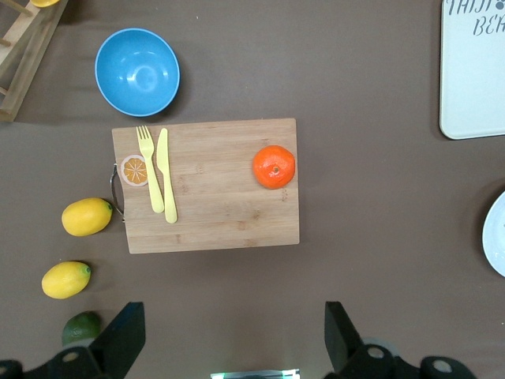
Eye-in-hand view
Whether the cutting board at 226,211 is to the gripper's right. Nope.
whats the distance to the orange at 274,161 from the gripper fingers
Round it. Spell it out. Thirty-six centimetres.
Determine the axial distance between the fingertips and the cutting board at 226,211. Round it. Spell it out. Forty-one centimetres.
